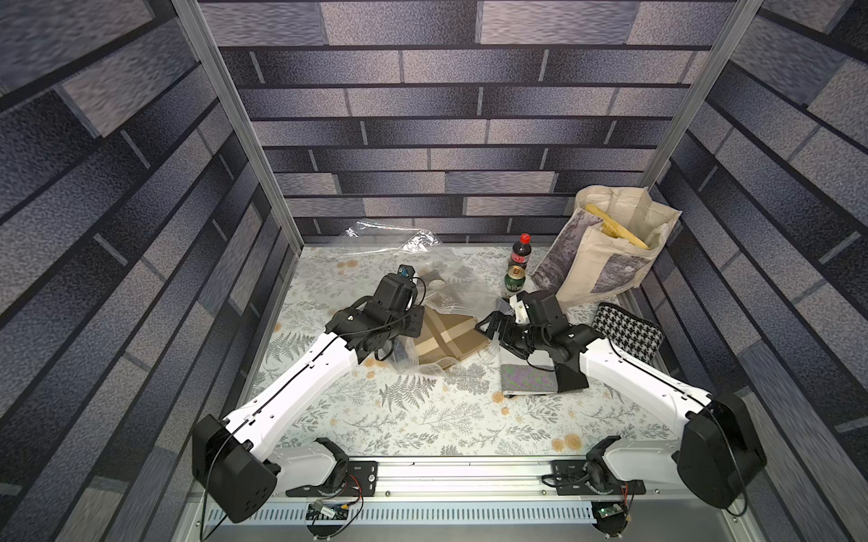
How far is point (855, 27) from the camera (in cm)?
52.7
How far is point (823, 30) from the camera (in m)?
0.57
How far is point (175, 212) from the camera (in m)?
0.69
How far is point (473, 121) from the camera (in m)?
0.93
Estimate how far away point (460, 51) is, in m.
0.80
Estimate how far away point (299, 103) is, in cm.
87.4
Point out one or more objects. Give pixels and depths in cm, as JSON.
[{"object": "dark soy sauce bottle", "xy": [521, 254], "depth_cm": 108.1}, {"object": "green drink can", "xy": [515, 277], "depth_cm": 100.5}, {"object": "beige canvas tote bag", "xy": [615, 233], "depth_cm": 92.1}, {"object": "yellow object in tote", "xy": [607, 226], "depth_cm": 93.3}]
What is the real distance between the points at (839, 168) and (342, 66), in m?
1.00
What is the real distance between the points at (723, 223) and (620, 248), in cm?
22.1
